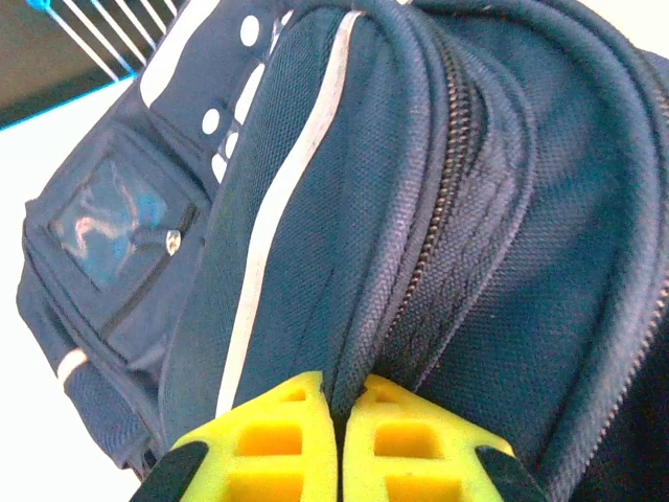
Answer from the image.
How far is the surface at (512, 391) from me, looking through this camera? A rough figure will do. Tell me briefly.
Around 80 mm.
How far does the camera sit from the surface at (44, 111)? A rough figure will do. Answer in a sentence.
The depth is 417 mm.
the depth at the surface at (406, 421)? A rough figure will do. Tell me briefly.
Around 70 mm.
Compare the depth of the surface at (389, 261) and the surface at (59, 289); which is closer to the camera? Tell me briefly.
Closer: the surface at (389, 261)
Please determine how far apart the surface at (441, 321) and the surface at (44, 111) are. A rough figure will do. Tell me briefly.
About 490 mm, straight-line.
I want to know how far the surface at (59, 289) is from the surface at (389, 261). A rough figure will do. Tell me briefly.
Around 338 mm.
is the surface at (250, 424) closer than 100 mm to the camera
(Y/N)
Y.
